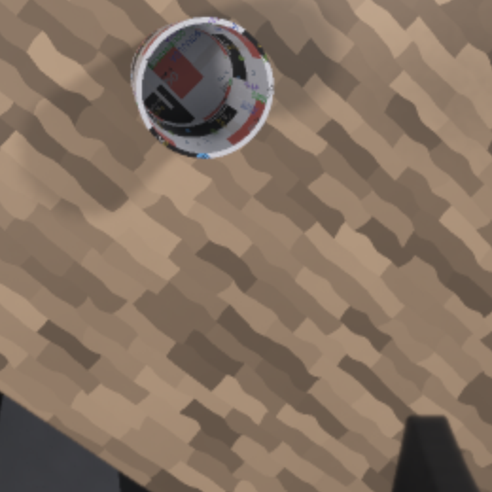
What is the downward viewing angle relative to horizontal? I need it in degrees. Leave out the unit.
68
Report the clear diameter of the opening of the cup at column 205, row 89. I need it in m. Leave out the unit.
0.057
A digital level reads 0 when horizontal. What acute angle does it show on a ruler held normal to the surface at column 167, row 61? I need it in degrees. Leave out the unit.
90
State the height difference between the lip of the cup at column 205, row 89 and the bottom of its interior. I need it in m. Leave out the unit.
0.073
